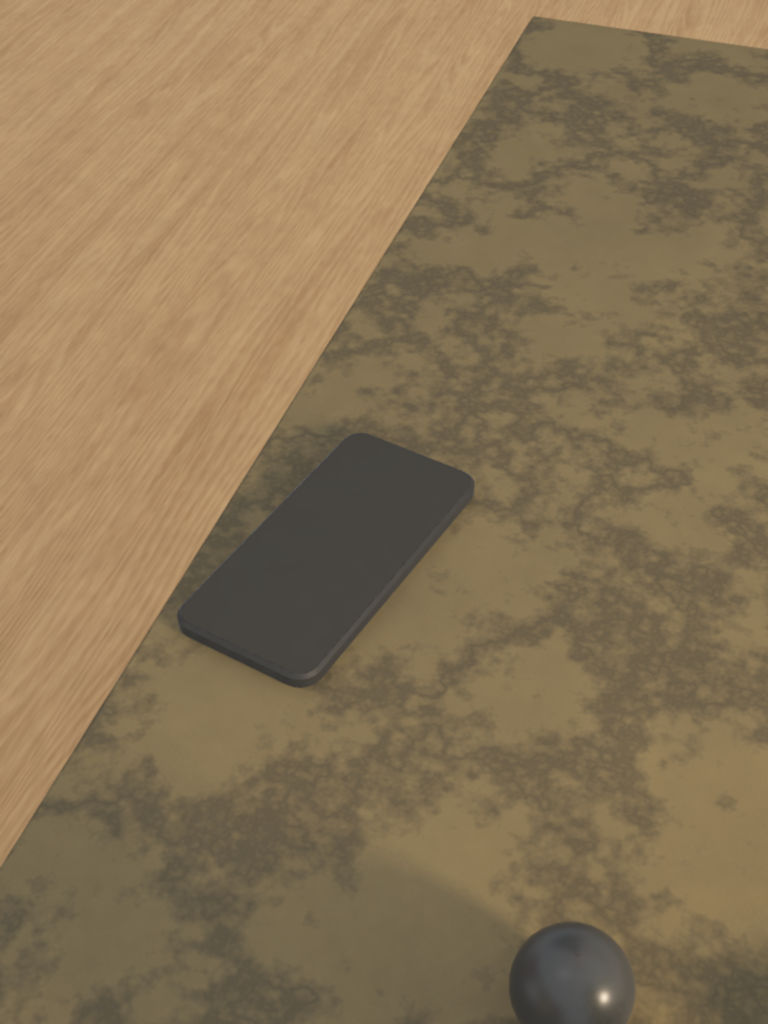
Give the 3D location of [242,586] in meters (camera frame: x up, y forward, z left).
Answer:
(-0.031, 0.605, 0.059)

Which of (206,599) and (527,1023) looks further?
(206,599)

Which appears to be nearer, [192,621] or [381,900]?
[381,900]

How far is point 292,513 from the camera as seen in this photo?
0.637m

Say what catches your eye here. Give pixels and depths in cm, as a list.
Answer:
- ball [571,977]: 44.2 cm

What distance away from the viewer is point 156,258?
94.86 inches

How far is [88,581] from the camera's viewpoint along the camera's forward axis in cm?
186.8

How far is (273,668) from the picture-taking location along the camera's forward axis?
0.574 metres

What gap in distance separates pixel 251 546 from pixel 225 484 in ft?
4.558

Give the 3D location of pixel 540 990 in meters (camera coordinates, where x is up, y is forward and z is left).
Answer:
(-0.146, 0.444, -0.048)

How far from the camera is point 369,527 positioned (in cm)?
63.0

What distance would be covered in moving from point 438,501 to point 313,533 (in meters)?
0.058

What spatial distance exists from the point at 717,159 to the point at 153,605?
113.1 cm

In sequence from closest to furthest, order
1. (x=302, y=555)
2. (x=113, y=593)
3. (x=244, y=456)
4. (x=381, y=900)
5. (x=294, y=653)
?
1. (x=381, y=900)
2. (x=294, y=653)
3. (x=302, y=555)
4. (x=113, y=593)
5. (x=244, y=456)

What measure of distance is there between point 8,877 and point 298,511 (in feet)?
0.666

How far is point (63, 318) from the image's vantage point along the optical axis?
228.8cm

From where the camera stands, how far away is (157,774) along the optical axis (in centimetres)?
54.5

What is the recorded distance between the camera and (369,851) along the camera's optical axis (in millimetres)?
520
